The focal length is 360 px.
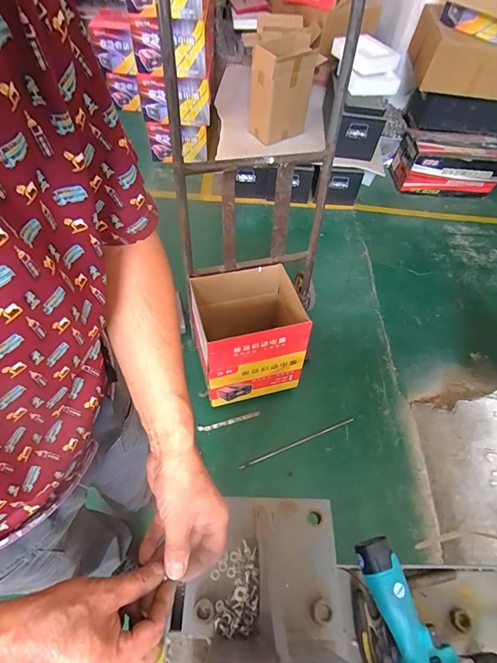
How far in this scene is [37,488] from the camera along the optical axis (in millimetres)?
312

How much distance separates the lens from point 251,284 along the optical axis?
1.35m

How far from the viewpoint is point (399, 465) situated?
1.35 metres

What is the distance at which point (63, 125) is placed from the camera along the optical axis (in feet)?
0.65

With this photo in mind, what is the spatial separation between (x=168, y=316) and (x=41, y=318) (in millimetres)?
154

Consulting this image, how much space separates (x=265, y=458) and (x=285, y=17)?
1968 millimetres

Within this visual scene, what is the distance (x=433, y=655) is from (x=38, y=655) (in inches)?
18.92

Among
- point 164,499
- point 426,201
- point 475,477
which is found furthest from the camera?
point 426,201

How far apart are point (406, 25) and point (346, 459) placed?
181.7 centimetres

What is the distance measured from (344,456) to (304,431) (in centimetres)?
17.3

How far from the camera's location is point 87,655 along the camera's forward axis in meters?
0.29

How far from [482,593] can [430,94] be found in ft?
6.91

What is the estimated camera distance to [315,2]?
1.53 metres

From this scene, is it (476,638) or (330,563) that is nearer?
(330,563)

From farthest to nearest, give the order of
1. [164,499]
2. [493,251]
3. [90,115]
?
[493,251]
[164,499]
[90,115]

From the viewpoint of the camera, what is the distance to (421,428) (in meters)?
1.42

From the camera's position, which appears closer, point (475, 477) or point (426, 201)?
point (475, 477)

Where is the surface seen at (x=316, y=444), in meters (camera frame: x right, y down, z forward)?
(0.261, 0.437, 1.385)

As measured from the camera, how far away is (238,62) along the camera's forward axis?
82.24 inches

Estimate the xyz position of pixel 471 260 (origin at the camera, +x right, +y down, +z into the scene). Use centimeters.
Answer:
(127.1, -40.3, 204.0)

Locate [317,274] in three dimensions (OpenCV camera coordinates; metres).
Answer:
(0.359, -0.299, 1.869)

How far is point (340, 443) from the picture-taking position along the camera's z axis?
1390mm
